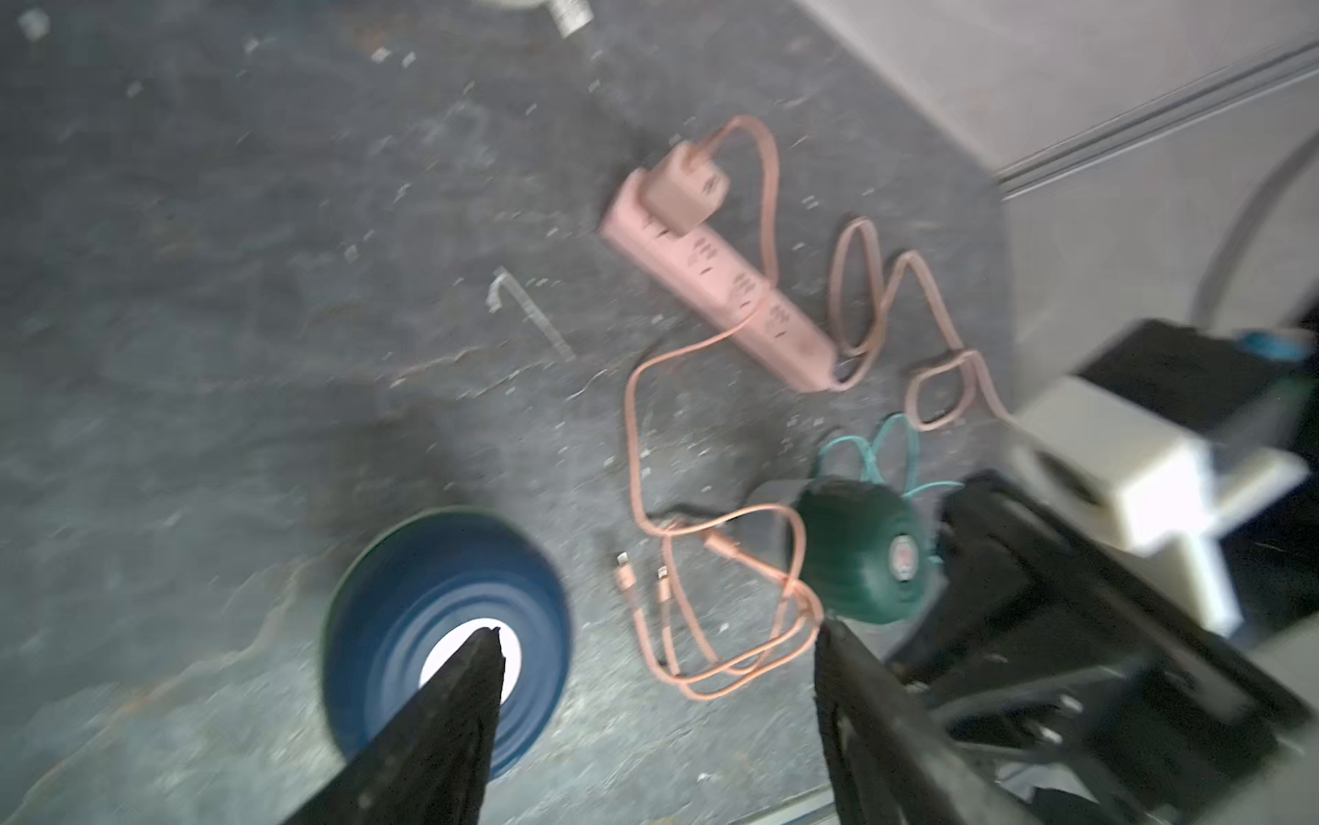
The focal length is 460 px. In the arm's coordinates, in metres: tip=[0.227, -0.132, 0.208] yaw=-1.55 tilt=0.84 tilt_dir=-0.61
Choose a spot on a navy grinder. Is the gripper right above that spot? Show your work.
Navy grinder: at (399, 594)
Spot straight below the gripper: (527, 581)
Gap right in the image: about -0.040 m
Gap up in the image: about 0.000 m
Image right, in the arm's axes = (cos(yaw), sin(yaw)) = (cos(-1.55), sin(-1.55)) = (0.021, -1.000)
Image up, in the arm's axes = (-sin(yaw), cos(yaw)) = (1.000, 0.021)
Move = gap right * image right + gap up * image up = -0.040 * (0.021, -1.000) + 0.000 * (1.000, 0.021) = (-0.001, 0.040) m
Target = tip + move = (0.227, -0.132) + (-0.001, 0.040) = (0.226, -0.092) m
Length of the move = sqrt((-0.001)^2 + 0.040^2) = 0.040 m
Lined up (within 0.02 m)? 0.040 >= 0.02, so no
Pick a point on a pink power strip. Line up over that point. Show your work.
Pink power strip: at (720, 284)
Spot straight below the gripper: (527, 581)
Gap right in the image: about 0.163 m
Gap up in the image: about 0.169 m
Image right, in the arm's axes = (cos(yaw), sin(yaw)) = (cos(-1.55), sin(-1.55)) = (0.021, -1.000)
Image up, in the arm's axes = (-sin(yaw), cos(yaw)) = (1.000, 0.021)
Move = gap right * image right + gap up * image up = 0.163 * (0.021, -1.000) + 0.169 * (1.000, 0.021) = (0.172, -0.159) m
Target = tip + move = (0.227, -0.132) + (0.172, -0.159) = (0.399, -0.291) m
Length of the move = sqrt(0.172^2 + (-0.159)^2) = 0.234 m
Lined up to begin with (within 0.02 m)? 0.234 >= 0.02, so no
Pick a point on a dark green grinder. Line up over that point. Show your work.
Dark green grinder: at (857, 550)
Spot straight below the gripper: (527, 581)
Gap right in the image: about 0.206 m
Gap up in the image: about -0.006 m (as if seen from straight overhead; perspective puts the point's pixel above the landing spot)
Image right, in the arm's axes = (cos(yaw), sin(yaw)) = (cos(-1.55), sin(-1.55)) = (0.021, -1.000)
Image up, in the arm's axes = (-sin(yaw), cos(yaw)) = (1.000, 0.021)
Move = gap right * image right + gap up * image up = 0.206 * (0.021, -1.000) + (-0.006) * (1.000, 0.021) = (-0.002, -0.206) m
Target = tip + move = (0.227, -0.132) + (-0.002, -0.206) = (0.225, -0.338) m
Length of the move = sqrt((-0.002)^2 + (-0.206)^2) = 0.206 m
Lined up to begin with (within 0.02 m)? 0.206 >= 0.02, so no
